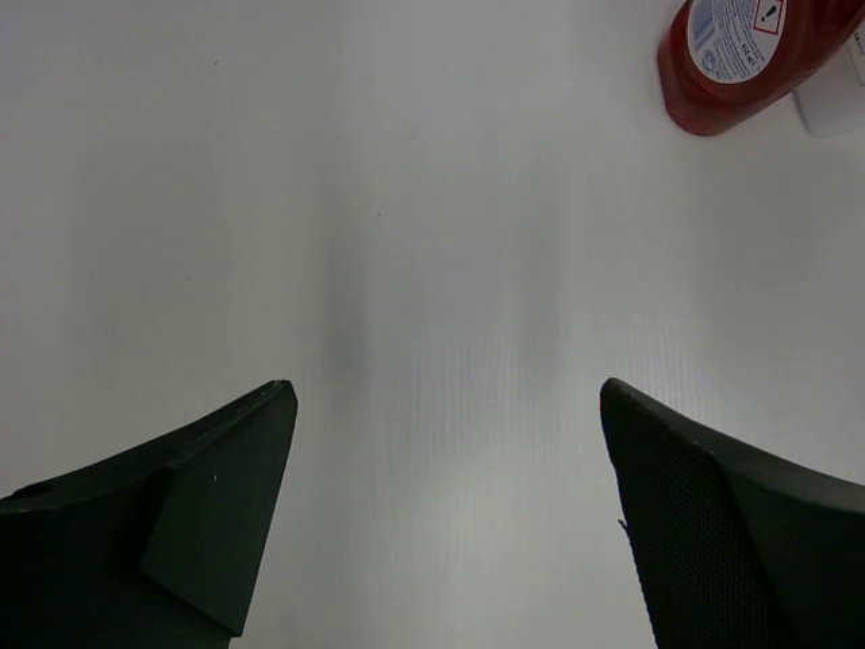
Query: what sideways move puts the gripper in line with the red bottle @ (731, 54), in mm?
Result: 154 mm right
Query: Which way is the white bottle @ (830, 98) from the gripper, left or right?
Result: Right
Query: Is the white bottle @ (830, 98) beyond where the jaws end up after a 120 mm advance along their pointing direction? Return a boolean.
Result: True
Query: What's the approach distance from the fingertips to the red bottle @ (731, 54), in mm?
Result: Approximately 213 mm
